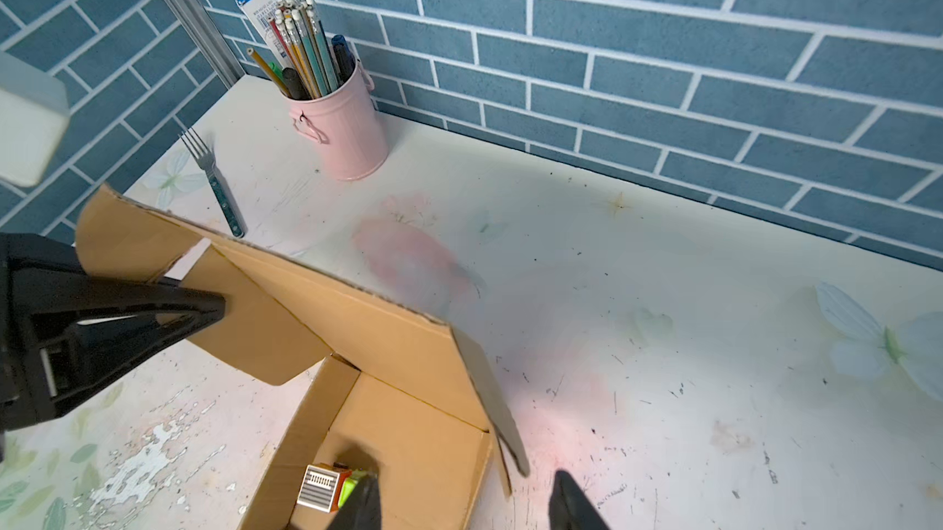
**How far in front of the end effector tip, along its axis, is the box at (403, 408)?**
20.0 cm ahead.

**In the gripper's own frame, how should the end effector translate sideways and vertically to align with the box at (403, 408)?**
You'd move 4.8 cm left and 17.1 cm down.

